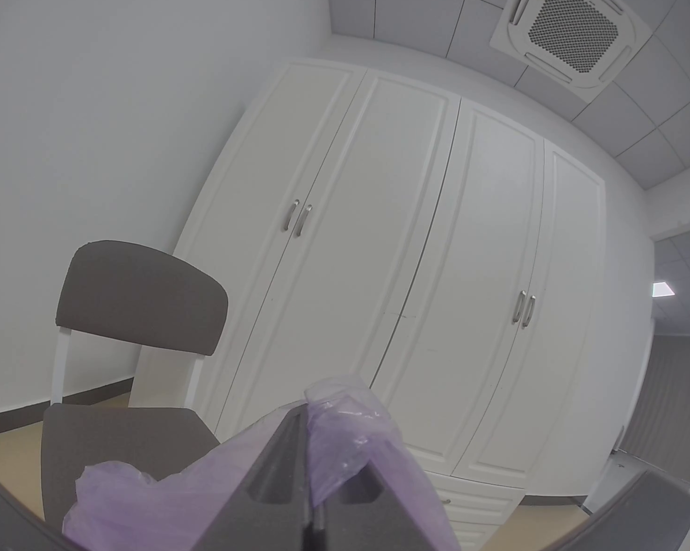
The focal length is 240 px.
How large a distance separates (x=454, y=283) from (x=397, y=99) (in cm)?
71.1

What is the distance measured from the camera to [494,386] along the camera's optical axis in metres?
0.682

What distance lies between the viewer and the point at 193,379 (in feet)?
1.727

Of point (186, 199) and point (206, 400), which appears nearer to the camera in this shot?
point (206, 400)

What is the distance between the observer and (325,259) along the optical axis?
0.729 meters

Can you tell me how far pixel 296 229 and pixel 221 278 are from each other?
0.955ft

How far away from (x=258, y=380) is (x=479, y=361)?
694mm

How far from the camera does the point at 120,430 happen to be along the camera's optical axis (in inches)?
11.46

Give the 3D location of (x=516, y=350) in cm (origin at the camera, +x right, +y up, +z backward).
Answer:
(57.0, -23.6, -69.7)

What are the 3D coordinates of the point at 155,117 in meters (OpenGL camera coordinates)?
(-0.667, 0.595, -0.625)

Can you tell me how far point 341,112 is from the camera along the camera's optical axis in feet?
2.630

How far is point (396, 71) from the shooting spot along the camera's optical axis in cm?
89.3

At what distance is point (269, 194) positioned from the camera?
75.7cm

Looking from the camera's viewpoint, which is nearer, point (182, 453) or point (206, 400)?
point (182, 453)

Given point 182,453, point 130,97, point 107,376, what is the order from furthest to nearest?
point 107,376, point 130,97, point 182,453

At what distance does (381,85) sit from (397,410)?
3.833 feet

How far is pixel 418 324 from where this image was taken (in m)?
0.706

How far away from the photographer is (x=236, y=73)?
891mm

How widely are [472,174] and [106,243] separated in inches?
40.86

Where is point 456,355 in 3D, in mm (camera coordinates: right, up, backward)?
(345, -239, -695)

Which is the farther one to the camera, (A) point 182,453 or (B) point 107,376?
(B) point 107,376

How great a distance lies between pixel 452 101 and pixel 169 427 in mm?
1386

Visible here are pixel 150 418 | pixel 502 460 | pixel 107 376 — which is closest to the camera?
pixel 150 418
